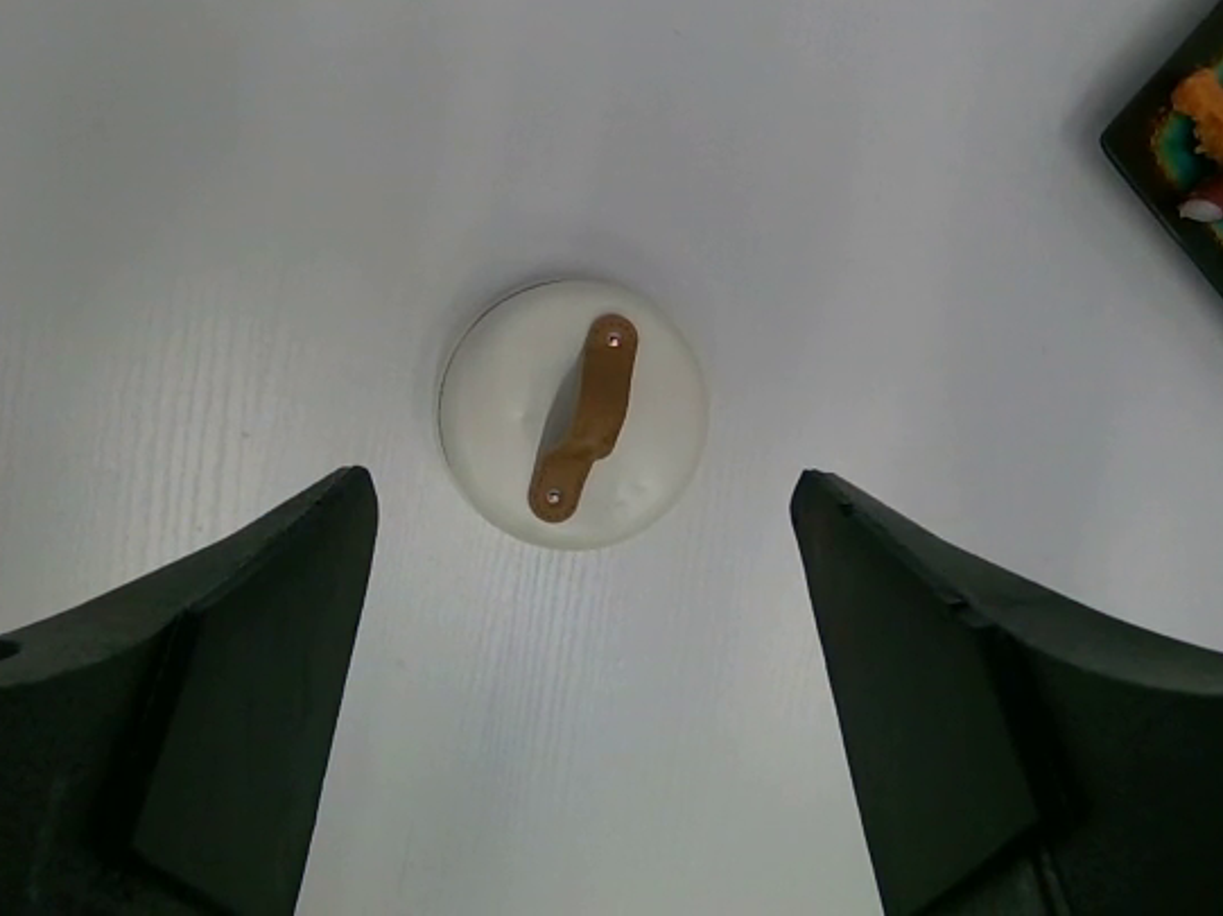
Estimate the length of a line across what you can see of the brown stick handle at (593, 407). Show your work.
Physical span ≈ 8.1 cm
Edge pixels: (549, 520), (628, 322)
Span in pixels = √((628 − 549)² + (520 − 322)²) = 213 px
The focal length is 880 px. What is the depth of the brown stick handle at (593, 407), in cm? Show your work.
Distance = focal length × physical span ÷ span in pixels = 880 × 8.1 ÷ 213 = 33.5 cm
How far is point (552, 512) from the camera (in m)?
0.335
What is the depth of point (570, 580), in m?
0.366
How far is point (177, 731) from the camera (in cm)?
7.9
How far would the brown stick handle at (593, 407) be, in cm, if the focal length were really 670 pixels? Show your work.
Distance = focal length × physical span ÷ span in pixels = 670 × 8.1 ÷ 213 = 25.5 cm
